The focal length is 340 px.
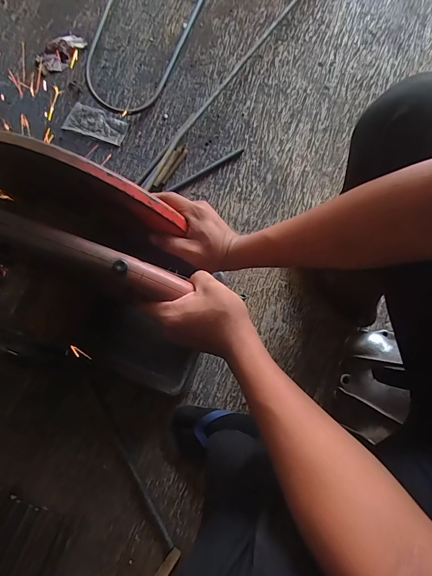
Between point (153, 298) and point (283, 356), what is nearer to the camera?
point (153, 298)

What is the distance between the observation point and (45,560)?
22.93 inches

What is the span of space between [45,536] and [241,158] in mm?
852

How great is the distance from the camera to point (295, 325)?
0.705 m

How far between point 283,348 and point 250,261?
0.345 metres

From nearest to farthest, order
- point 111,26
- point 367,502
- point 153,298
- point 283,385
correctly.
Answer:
point 367,502
point 283,385
point 153,298
point 111,26

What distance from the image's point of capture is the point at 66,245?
350 millimetres

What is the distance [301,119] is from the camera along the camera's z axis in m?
0.812

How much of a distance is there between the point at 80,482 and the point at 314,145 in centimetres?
86.9

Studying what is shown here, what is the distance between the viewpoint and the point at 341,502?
0.217 meters

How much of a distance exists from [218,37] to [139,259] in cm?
79.3

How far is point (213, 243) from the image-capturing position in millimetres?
402

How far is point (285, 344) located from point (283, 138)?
0.488 metres

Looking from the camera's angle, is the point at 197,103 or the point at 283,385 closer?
the point at 283,385

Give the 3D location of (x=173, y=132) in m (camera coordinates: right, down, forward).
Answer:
(-0.102, -0.372, 0.805)

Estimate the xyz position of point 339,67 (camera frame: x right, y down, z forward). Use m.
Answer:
(0.311, -0.554, 0.849)

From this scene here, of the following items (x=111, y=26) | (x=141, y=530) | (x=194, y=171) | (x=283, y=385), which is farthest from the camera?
(x=111, y=26)

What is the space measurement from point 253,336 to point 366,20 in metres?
0.988

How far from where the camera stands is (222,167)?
782mm

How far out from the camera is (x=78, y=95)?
0.817m

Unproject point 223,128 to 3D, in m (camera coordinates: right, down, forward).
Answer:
(0.019, -0.382, 0.805)

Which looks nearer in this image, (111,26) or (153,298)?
(153,298)

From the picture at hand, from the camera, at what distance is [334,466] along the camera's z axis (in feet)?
0.779
